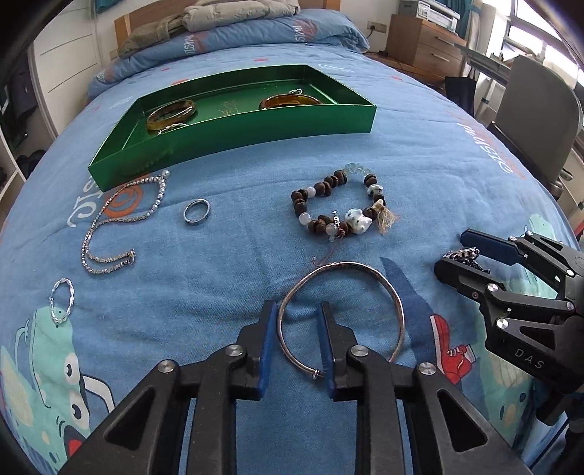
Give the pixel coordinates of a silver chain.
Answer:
(120, 219)

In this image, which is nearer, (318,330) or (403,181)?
(318,330)

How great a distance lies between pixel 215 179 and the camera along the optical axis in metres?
0.166

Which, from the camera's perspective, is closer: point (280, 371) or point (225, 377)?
point (225, 377)

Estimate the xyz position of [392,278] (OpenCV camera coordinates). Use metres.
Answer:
(0.058, 0.018, 0.127)

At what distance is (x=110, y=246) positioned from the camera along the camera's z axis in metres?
0.132

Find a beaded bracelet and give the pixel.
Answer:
(339, 205)

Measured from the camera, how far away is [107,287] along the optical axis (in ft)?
0.383

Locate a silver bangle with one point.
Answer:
[394,292]

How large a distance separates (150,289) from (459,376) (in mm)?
201

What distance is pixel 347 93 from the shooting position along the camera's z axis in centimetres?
22.9

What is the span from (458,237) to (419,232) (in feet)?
0.133

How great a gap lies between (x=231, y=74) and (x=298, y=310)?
1.240ft

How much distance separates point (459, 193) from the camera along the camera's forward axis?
17.7 centimetres

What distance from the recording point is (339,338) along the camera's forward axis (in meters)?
0.086

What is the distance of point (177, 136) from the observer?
15.7cm

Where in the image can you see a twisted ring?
(61, 300)

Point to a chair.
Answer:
(537, 121)

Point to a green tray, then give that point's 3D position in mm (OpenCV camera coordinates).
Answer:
[234,135], at (-57, -102, 179)

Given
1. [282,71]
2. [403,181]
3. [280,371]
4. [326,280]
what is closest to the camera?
[280,371]

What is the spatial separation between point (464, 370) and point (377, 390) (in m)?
0.095

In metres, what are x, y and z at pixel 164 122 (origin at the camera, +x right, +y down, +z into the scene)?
(-0.166, -0.157, 0.213)

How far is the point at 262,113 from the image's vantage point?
17.0 cm
